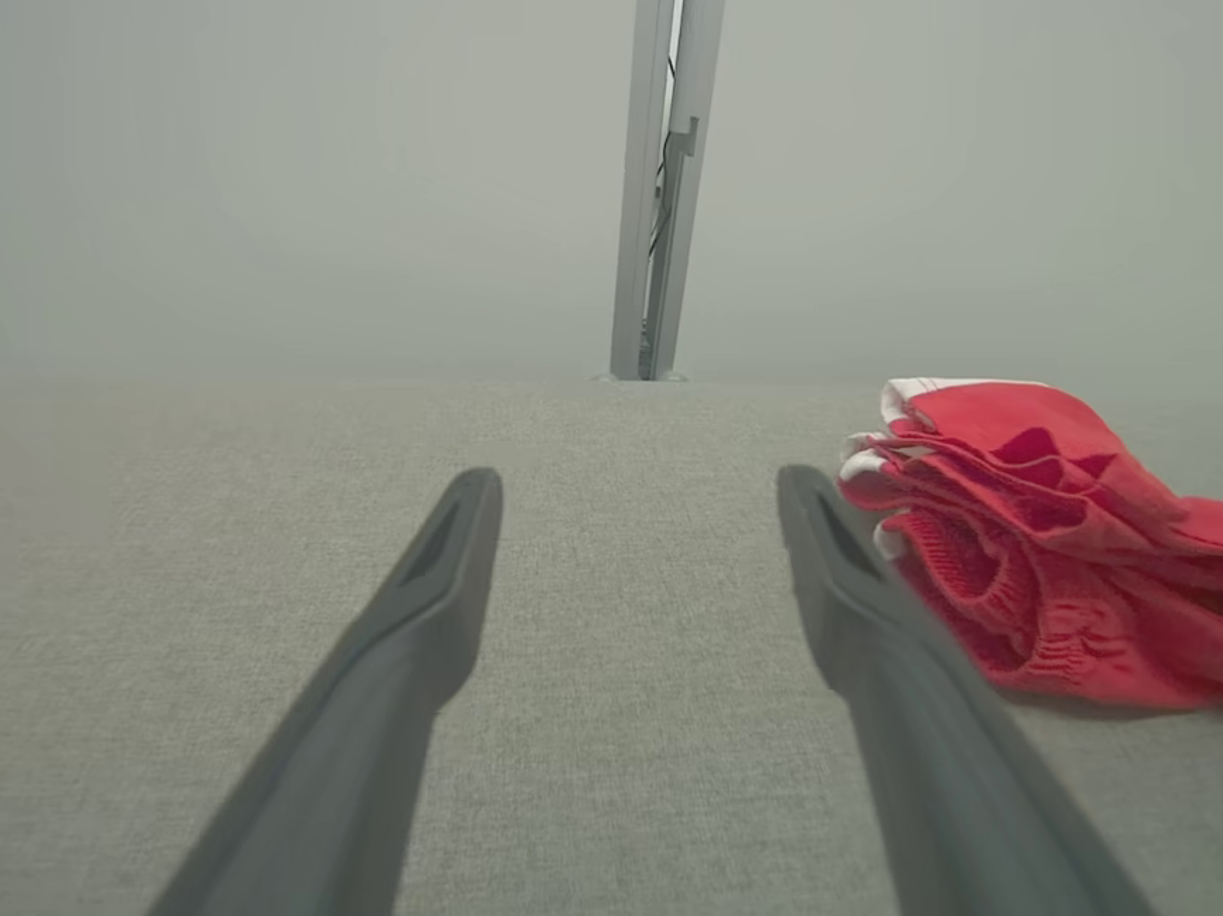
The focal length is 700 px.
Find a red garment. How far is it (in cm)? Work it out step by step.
Position in the image: (1120, 592)
Endpoints: (1034, 690), (1158, 483)
Apparent size = √((1158 − 1034)² + (690 − 483)²) = 241 px
Physical size ≈ 7.7 cm
Distance from the camera = focal length × physical size / apparent size = 700 × 7.7 / 241 = 22.4 cm
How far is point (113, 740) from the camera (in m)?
0.194
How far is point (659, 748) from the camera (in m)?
0.208
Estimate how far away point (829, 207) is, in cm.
69.8
